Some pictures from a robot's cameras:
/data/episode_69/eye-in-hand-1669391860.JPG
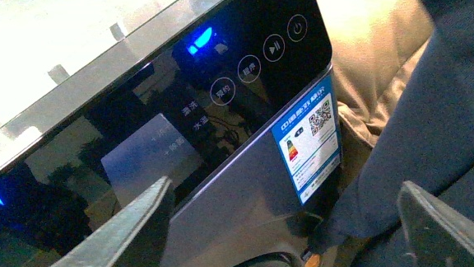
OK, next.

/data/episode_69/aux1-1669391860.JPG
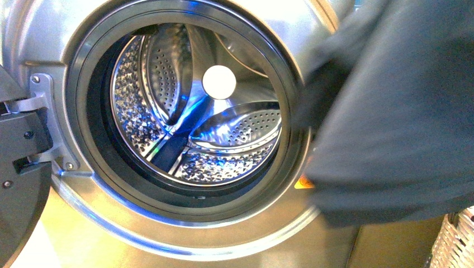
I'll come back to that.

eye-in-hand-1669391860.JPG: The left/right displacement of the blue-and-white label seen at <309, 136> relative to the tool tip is 4.1 cm to the right.
